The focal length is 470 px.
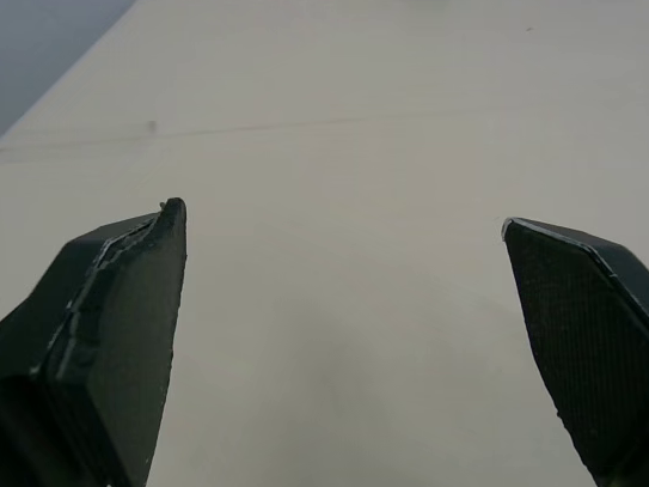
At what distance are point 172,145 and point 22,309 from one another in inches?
10.78

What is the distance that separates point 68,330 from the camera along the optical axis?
0.190 feet

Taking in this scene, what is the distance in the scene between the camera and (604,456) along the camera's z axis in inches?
2.67

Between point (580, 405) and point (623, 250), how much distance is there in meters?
0.03

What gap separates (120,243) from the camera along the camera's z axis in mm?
72

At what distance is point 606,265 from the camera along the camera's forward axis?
0.07 meters

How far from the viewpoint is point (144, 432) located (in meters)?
0.07

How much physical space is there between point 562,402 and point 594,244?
0.090ft

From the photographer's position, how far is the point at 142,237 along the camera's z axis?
77 mm

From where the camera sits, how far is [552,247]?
0.08 metres

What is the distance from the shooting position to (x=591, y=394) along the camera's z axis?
0.230ft

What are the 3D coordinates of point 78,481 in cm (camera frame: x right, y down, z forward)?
(-3.3, 3.2, 6.2)

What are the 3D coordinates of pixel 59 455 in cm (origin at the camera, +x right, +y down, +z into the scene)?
(-3.4, 2.7, 5.9)

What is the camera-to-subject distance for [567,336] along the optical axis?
76mm

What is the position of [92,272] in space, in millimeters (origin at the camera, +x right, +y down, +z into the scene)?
(-32, 4, 65)
